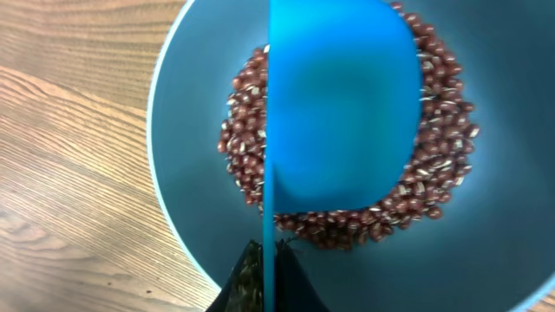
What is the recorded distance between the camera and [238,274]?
0.068 meters

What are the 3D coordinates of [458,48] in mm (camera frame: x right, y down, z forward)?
(84, -49, 128)

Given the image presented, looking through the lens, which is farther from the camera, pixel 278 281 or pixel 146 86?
pixel 146 86

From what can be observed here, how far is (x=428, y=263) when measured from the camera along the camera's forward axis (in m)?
0.130

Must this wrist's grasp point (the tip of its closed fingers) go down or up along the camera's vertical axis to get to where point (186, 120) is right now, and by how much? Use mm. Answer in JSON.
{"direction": "up", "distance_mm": 52}

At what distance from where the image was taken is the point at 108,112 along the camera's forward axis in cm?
25.6

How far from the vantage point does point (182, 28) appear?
0.383 feet

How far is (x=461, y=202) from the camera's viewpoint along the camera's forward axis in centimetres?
13.9

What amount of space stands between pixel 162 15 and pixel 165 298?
25.6 cm

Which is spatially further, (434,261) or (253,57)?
(253,57)

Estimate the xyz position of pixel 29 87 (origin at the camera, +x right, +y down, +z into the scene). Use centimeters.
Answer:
(-24.6, -6.8, 27.8)

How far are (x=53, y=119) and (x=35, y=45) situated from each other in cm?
7.1

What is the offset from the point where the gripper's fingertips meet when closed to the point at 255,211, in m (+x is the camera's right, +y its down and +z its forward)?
(-0.011, -0.002, 0.069)

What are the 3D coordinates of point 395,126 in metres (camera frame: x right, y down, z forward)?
(0.062, -0.014, 0.143)

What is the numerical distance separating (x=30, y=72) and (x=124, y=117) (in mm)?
118

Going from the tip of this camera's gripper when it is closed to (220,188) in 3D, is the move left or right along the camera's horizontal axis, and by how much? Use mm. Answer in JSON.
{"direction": "left", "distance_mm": 30}

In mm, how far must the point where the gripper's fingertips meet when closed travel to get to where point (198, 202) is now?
64

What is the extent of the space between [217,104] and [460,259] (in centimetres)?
14.1

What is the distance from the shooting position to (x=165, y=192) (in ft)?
0.430

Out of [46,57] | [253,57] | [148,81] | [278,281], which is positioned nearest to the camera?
[278,281]

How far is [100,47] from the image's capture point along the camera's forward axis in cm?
24.9

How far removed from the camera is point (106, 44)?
0.809 ft

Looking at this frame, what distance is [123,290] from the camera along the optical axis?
0.926 feet

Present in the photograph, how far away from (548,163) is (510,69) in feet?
0.128

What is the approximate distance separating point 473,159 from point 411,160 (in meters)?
0.029

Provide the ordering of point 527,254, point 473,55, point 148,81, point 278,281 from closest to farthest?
point 278,281, point 527,254, point 473,55, point 148,81

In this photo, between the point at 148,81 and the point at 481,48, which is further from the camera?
the point at 148,81
